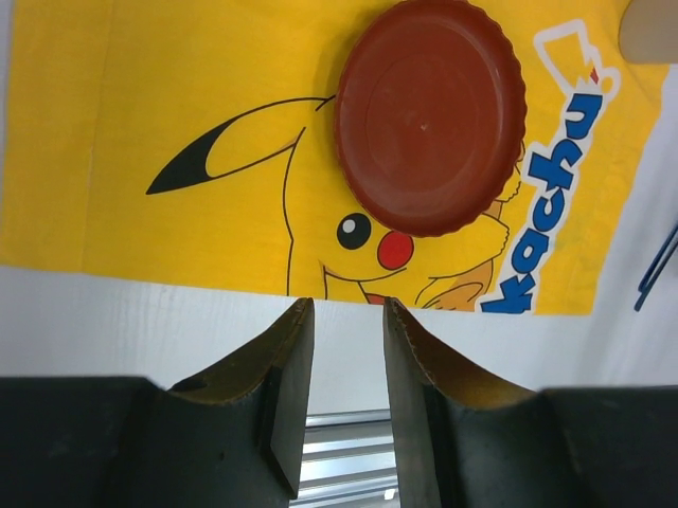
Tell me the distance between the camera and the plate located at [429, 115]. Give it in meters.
0.325 m
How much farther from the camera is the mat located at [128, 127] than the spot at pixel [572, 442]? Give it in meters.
0.214 m
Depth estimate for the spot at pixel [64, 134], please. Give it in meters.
0.232 m
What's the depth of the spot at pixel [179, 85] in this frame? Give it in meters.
0.250 m
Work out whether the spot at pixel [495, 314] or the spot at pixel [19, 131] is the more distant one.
the spot at pixel [495, 314]
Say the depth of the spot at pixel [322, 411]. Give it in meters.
0.366 m
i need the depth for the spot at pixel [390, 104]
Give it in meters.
0.308 m
